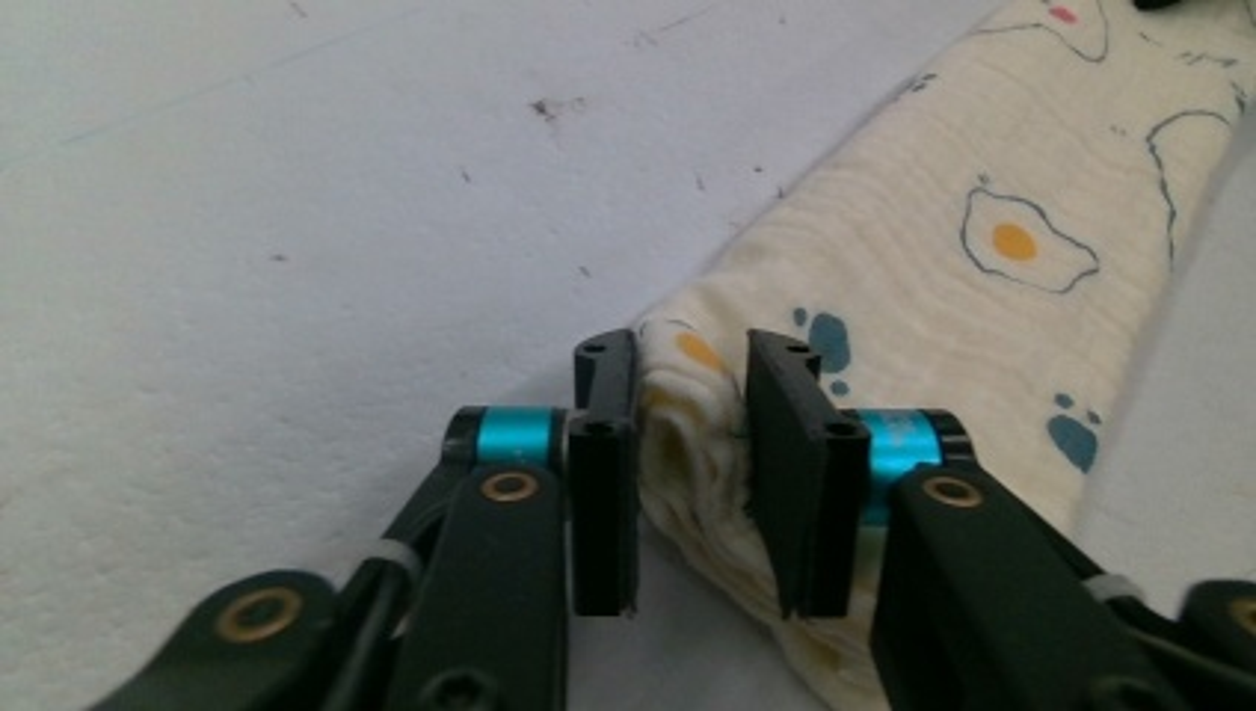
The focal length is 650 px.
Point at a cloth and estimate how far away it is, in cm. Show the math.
Pixel: (961, 259)
Edge pixels: (844, 149), (1110, 423)
Apparent size = sqrt((1110 - 844)**2 + (423 - 149)**2) = 382 px
Real size ~ 8.4 cm
Depth = focal length * real size / apparent size = 650 * 8.4 / 382 = 14.3 cm
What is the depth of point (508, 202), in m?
0.131
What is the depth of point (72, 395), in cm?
9.5
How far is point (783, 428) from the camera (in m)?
0.081
